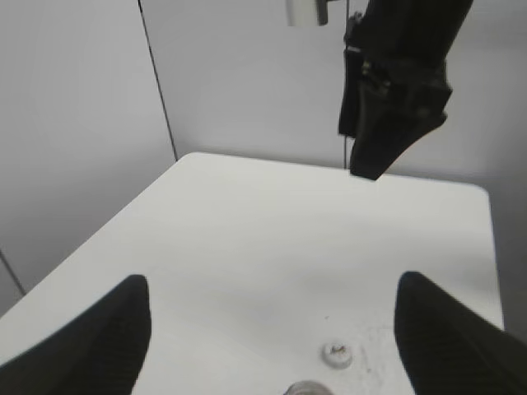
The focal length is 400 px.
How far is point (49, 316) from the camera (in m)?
0.522
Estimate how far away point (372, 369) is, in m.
0.424
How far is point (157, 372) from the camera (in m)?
0.443
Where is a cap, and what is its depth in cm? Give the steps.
Position in the image: (335, 354)
Edge pixels: (321, 355), (352, 355)
Apparent span = 352 - 321 = 31 px
Real span ~ 3.3 cm
Depth = focal length * real span / apparent span = 400 * 3.3 / 31 = 42.6 cm
